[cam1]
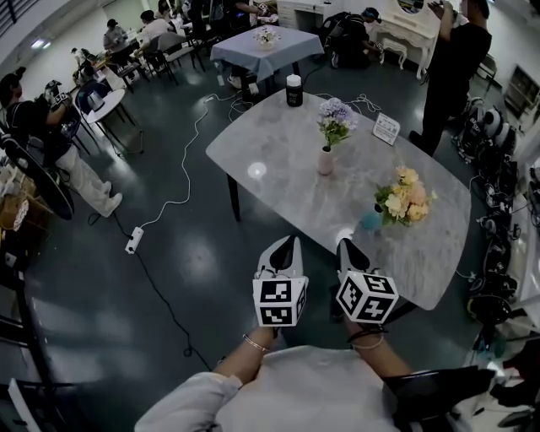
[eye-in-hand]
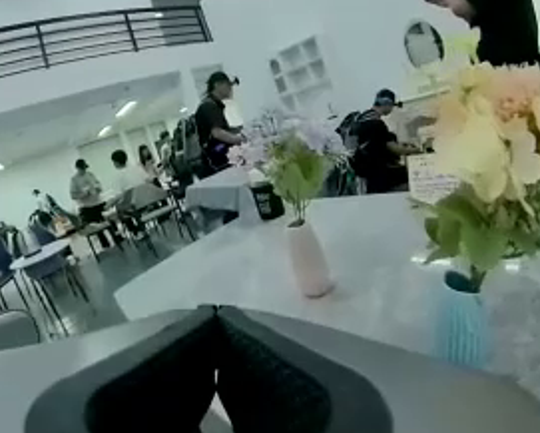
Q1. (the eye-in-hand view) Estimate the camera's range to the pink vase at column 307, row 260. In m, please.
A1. 0.49 m or so.

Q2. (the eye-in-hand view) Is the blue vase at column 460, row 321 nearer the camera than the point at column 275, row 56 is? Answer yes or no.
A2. yes

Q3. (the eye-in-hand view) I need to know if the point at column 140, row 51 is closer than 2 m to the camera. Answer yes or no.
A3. no

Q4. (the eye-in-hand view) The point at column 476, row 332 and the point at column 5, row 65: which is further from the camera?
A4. The point at column 5, row 65, I'd say.

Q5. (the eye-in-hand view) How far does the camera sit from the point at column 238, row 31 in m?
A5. Roughly 4.33 m from the viewpoint.

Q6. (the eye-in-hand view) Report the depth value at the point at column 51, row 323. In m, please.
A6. Close to 2.18 m.

